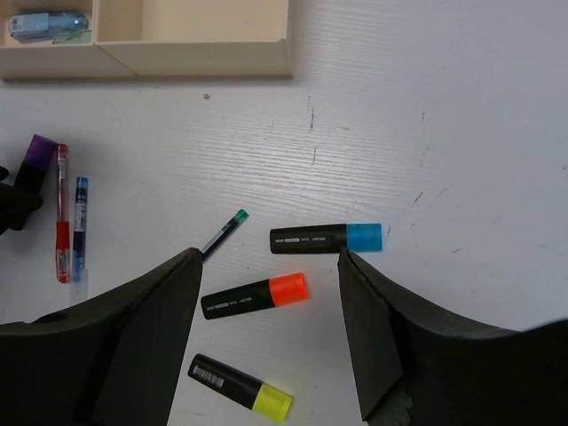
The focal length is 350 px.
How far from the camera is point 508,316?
0.32 metres

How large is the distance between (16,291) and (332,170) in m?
0.37

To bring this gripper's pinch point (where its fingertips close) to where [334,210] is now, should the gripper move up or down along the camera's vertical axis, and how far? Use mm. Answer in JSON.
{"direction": "up", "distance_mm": 24}

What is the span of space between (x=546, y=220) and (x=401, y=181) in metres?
0.13

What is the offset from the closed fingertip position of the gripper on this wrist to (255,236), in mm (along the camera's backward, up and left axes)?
(-199, -2, 23)

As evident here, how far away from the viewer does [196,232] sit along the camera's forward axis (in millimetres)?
356

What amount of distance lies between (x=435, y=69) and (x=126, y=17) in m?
0.30

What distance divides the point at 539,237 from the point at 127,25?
0.44 meters

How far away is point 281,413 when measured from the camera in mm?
327

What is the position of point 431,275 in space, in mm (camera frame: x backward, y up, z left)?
(-326, -54, -139)

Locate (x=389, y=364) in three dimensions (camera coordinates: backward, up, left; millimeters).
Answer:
(-82, -35, -25)

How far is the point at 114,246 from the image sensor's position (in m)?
0.37

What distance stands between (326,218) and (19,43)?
0.39m

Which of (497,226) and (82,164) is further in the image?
(82,164)

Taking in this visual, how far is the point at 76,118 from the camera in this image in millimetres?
375

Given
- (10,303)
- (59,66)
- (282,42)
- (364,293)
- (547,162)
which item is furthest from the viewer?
(10,303)

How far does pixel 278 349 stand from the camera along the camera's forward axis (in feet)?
1.13

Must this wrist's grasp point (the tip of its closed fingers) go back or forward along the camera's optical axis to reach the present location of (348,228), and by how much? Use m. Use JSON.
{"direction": "forward", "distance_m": 0.173}

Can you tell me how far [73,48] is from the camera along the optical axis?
303mm

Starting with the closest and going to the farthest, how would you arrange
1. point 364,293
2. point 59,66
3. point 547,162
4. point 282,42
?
1. point 364,293
2. point 282,42
3. point 547,162
4. point 59,66

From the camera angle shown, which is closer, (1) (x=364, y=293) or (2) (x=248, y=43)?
(1) (x=364, y=293)

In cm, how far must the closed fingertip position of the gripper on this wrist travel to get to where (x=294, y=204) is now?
19.7

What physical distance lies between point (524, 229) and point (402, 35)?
21.5cm

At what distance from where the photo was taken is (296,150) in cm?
34.4

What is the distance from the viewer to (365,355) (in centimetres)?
10.4

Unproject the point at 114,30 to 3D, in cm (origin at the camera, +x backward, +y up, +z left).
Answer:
(-31.7, 17.3, 15.7)

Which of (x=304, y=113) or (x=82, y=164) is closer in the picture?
(x=304, y=113)
